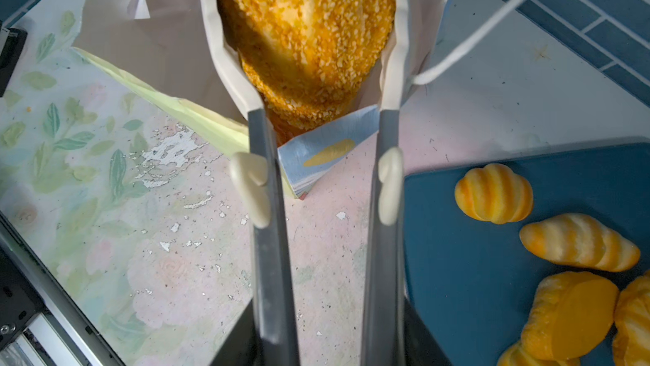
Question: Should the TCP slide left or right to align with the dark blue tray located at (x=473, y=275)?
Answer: right

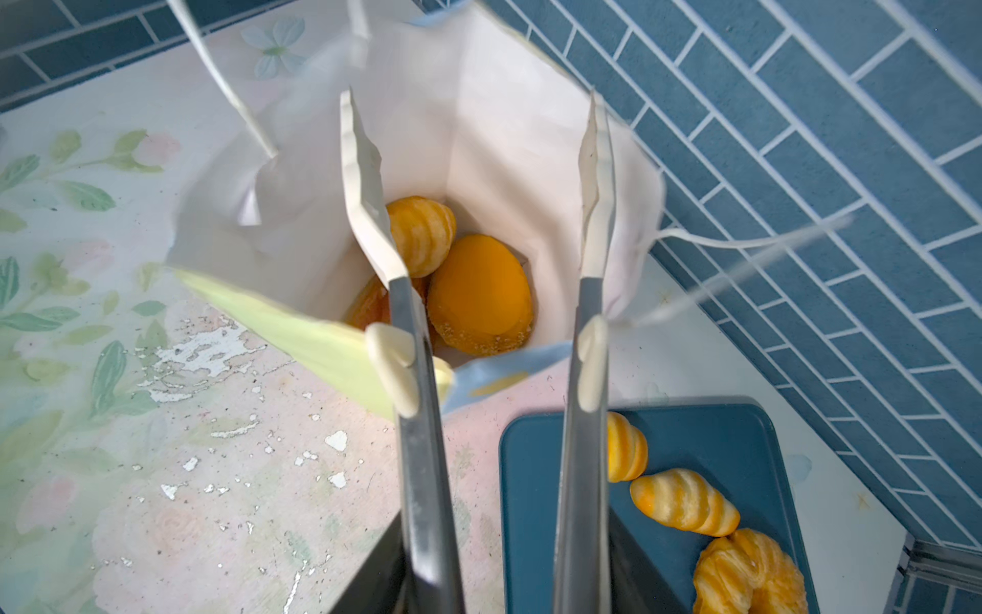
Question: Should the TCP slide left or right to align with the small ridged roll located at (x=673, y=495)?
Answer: right

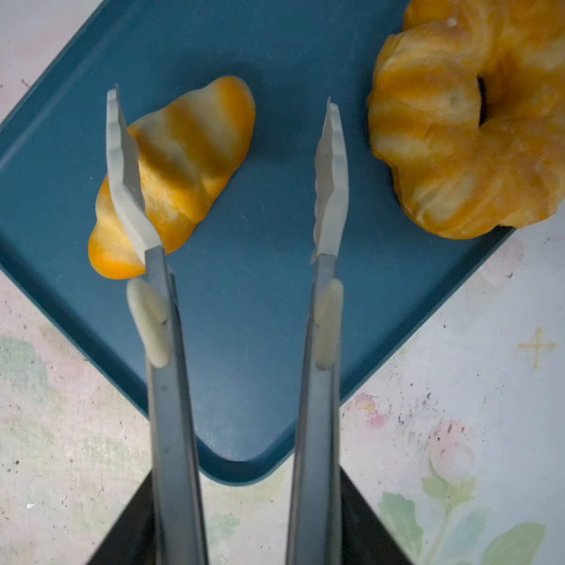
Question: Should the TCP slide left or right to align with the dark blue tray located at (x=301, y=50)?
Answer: right

